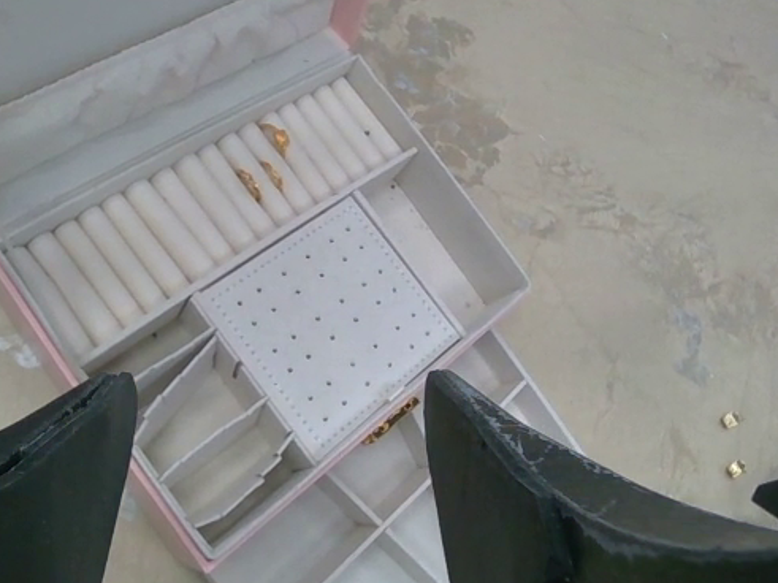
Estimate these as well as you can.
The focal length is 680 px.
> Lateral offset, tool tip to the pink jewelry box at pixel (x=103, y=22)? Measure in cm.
7.5 to the left
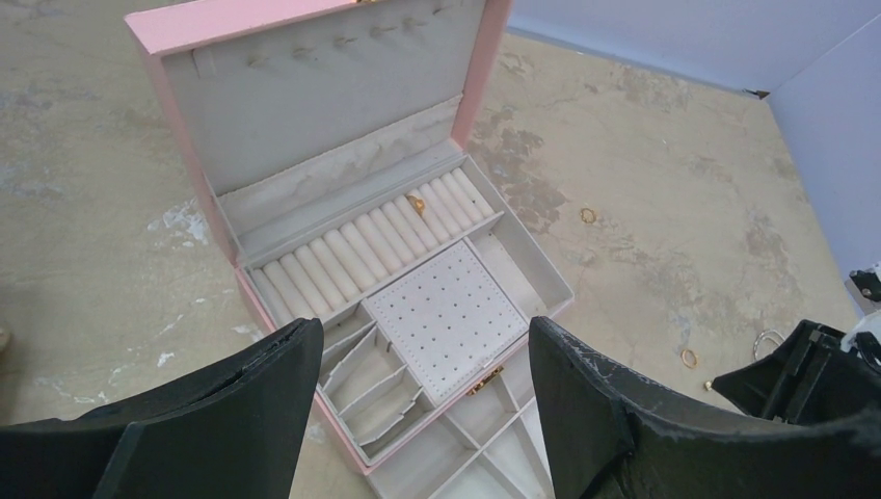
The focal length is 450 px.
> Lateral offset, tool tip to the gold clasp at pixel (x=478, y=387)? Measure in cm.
3.2 to the right
